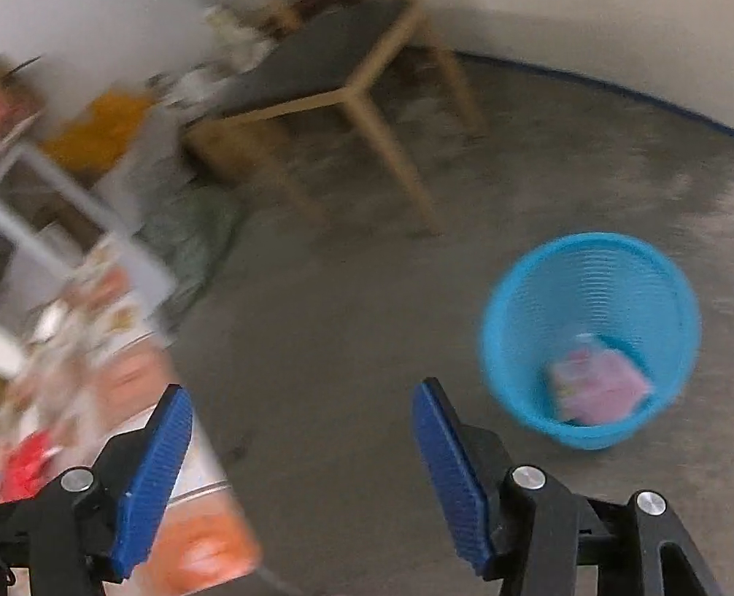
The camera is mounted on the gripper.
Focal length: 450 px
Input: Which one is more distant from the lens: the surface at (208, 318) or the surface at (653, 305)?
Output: The surface at (208, 318), it's more distant.
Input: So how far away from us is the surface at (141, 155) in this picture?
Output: It's roughly 1.33 metres from the lens.
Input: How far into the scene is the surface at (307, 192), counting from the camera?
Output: 1.31 metres from the camera.
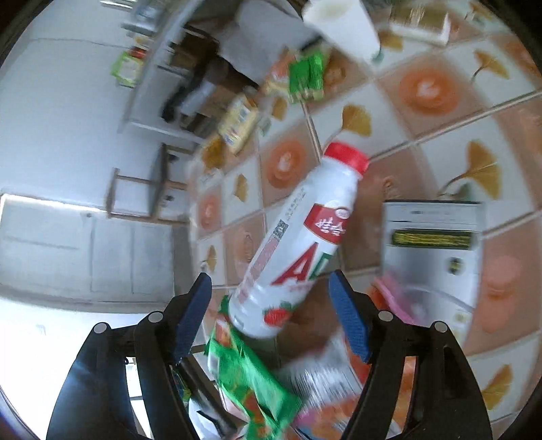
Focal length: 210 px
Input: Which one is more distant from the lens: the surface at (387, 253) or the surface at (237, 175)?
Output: The surface at (237, 175), it's more distant.
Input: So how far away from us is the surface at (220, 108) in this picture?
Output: It's roughly 1.11 metres from the lens.
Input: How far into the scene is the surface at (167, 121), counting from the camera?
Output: 1.11 metres from the camera.
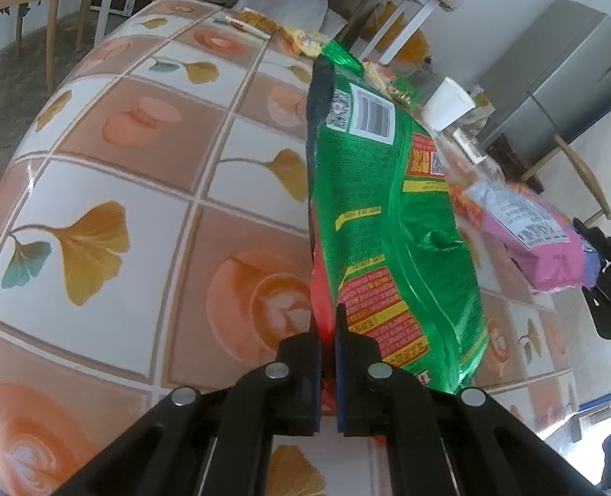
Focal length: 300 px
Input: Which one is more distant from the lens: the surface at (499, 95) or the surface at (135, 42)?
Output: The surface at (499, 95), it's more distant.
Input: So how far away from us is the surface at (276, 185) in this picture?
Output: It's roughly 0.18 metres from the lens.
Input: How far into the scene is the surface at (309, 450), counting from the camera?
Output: 0.10 metres from the camera.
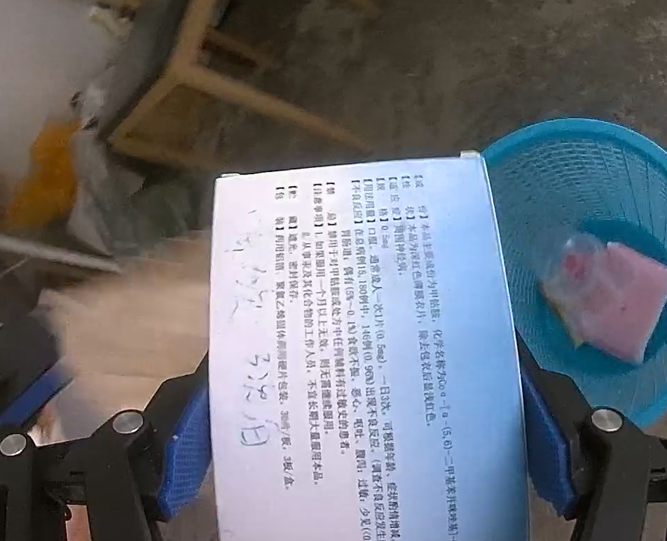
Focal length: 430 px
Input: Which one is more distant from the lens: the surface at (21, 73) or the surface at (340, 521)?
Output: The surface at (21, 73), it's more distant.
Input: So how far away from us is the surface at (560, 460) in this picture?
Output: It's roughly 0.07 metres from the lens.
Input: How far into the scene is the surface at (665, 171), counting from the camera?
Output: 0.22 metres from the camera.
